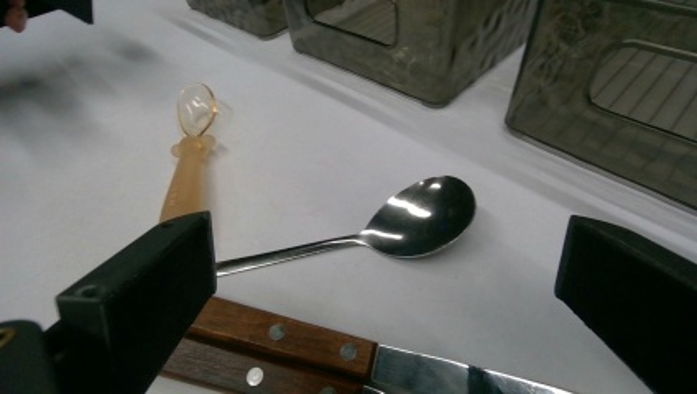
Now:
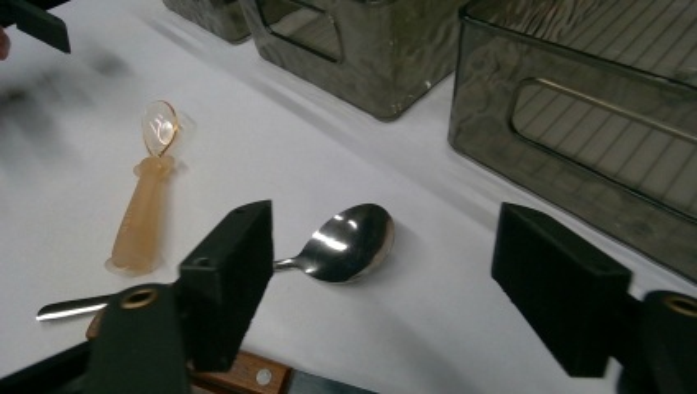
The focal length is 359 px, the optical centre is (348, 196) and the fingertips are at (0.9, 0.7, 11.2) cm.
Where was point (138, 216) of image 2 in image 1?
[183, 192]
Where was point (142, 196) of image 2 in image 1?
[184, 173]
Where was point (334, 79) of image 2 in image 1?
[380, 66]
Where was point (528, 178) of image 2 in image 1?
[596, 153]
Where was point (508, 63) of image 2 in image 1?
[594, 27]
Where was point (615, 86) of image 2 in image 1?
out of view
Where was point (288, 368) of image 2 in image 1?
[373, 343]
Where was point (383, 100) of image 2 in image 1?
[434, 86]
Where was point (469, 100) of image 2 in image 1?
[538, 73]
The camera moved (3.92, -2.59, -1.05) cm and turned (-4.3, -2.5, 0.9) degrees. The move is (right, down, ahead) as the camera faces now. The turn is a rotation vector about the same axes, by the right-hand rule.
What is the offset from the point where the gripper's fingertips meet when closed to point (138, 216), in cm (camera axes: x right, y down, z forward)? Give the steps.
Same point in image 1: (183, 192)
Lens distortion: small
Without the rotation = (183, 192) rotated by (4.3, 2.5, -0.9) degrees = (201, 168)
Disparity in x = 201 - 138 = 63 px
Pixels from centre = 201 - 348 = -147 px
Depth = (focal length · move right - pixels from centre · move ahead) / disparity = (359 · 3.92 - (-147) · (-1.05)) / 63 = (1407.28 - 154.35) / 63 = 1252.93 / 63 = 19.9 cm
Right of the camera = (x - centre x) · depth / focal length = (138 - 348) · 19.9 / 359 = -11.6 cm
Down from the camera = (y - centre y) · depth / focal length = (216 - 196) · 19.9 / 359 = 1.1 cm
Offset = (right, down, depth) - fingertips = (-11.6, 1.1, 19.9) - (0.9, 0.7, 11.2) = (-12.5, 0.4, 8.7) cm
Between the fingers? no
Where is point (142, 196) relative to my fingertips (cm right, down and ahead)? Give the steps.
Same point in image 1: (184, 173)
Lens distortion: small
Without the rotation = (184, 173) rotated by (4.3, 2.5, -0.9) degrees = (201, 149)
Disparity in x = 201 - 142 = 59 px
Pixels from centre = 201 - 348 = -147 px
Depth = (focal length · move right - pixels from centre · move ahead) / disparity = (359 · 3.92 - (-147) · (-1.05)) / 59 = (1407.28 - 154.35) / 59 = 1252.93 / 59 = 21.2 cm
Right of the camera = (x - centre x) · depth / focal length = (142 - 348) · 21.2 / 359 = -12.2 cm
Down from the camera = (y - centre y) · depth / focal length = (196 - 196) · 21.2 / 359 = 0.0 cm
Offset = (right, down, depth) - fingertips = (-12.2, 0.0, 21.2) - (0.9, 0.7, 11.2) = (-13.1, -0.7, 10.0) cm
Between the fingers? no
